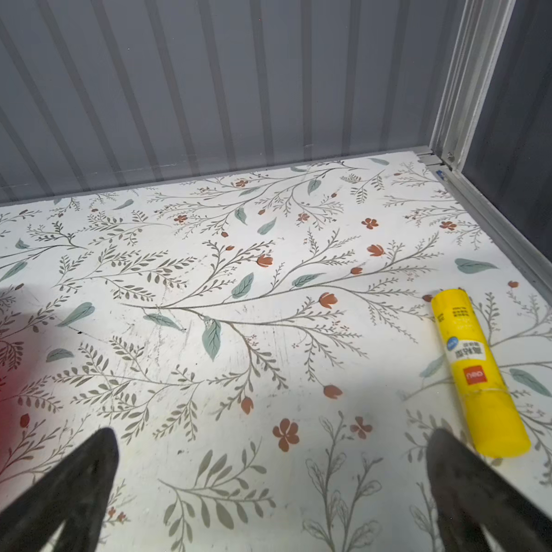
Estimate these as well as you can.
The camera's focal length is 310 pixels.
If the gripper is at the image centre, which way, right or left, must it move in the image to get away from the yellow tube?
Left.
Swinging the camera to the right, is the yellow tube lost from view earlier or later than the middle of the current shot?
Later.
